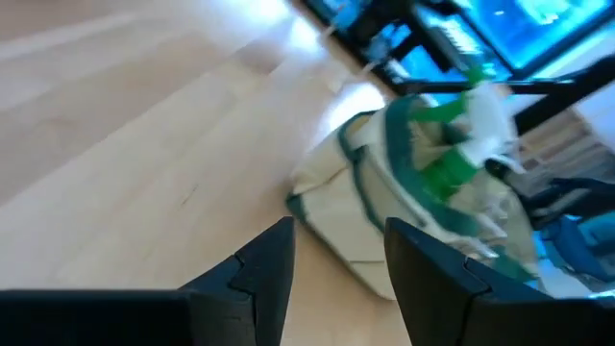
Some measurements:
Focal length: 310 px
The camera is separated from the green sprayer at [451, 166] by 10.3 in.
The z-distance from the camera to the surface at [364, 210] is 9.4 in.
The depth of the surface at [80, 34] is 10.4 in.
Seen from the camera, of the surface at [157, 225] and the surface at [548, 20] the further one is the surface at [548, 20].
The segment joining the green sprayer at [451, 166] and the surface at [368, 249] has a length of 3.9 in.
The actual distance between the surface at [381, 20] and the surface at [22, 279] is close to 24.4 in.
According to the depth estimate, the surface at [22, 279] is 6.4 in from the camera.
